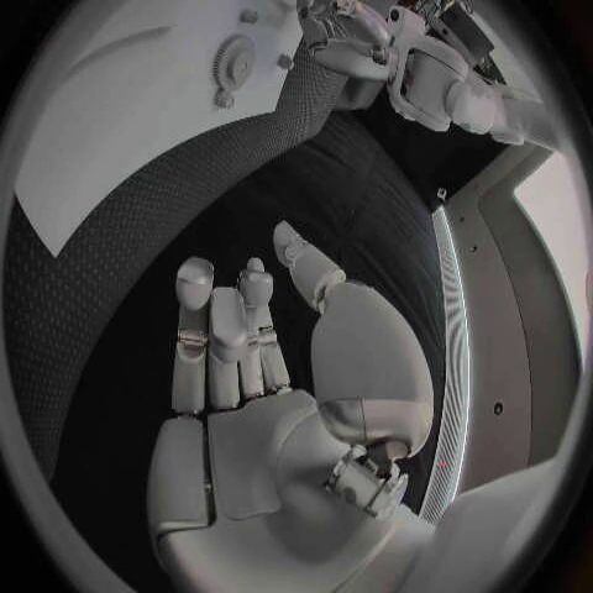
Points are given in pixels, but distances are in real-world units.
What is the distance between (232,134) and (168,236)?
0.594 ft

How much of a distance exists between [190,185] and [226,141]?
8.6cm

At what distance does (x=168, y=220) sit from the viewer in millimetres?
217

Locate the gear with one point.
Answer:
(236,56)

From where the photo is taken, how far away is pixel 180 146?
0.151 m

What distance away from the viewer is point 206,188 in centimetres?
26.5

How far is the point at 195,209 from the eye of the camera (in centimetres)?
27.3

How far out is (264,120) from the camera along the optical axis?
26.9 cm

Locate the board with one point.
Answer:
(111,148)

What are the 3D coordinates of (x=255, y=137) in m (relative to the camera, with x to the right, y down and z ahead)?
(-0.077, -0.270, 0.288)

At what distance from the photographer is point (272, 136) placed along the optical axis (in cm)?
34.2

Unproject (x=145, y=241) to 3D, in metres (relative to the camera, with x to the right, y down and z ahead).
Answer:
(-0.220, -0.067, 0.188)

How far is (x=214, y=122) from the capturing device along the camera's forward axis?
171 mm

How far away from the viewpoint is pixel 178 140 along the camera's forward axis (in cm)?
14.1
